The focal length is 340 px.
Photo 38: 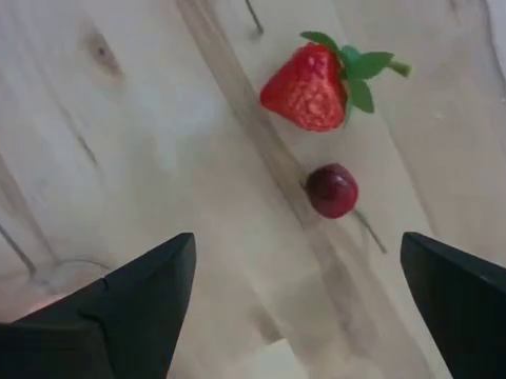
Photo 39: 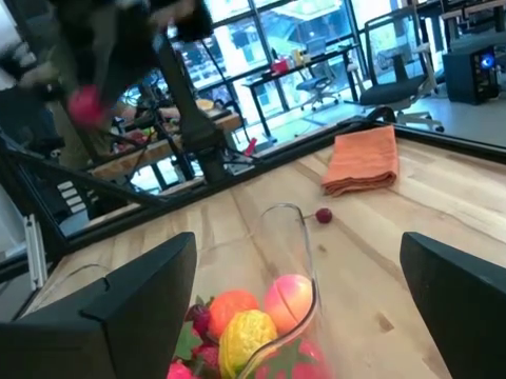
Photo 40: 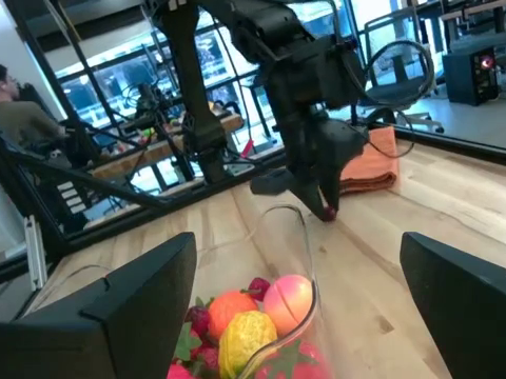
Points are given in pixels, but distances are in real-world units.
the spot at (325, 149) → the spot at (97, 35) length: 4.267 meters
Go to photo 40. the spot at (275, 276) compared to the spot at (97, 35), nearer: The spot at (275, 276)
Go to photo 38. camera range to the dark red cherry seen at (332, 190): 0.136 meters
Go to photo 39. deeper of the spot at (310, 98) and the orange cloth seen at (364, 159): The spot at (310, 98)
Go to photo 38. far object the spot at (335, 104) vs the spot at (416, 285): The spot at (335, 104)
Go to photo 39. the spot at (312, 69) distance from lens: 3.916 meters
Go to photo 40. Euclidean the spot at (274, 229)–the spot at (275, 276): 0.113 meters
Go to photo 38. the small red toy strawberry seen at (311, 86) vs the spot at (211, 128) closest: The small red toy strawberry seen at (311, 86)
